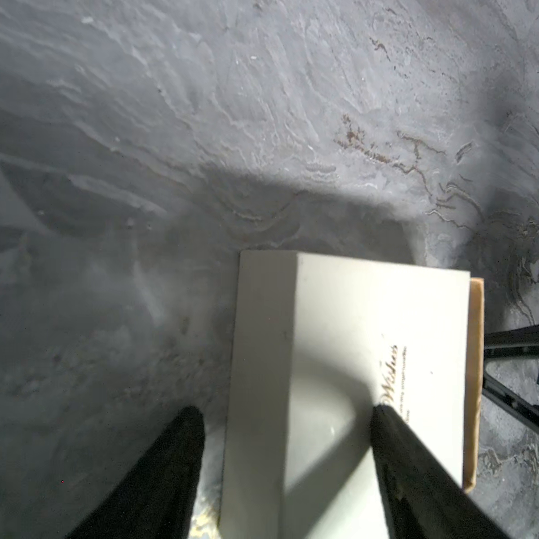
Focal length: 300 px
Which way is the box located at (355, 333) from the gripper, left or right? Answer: Right.
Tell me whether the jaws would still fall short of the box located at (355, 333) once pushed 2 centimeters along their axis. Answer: No.
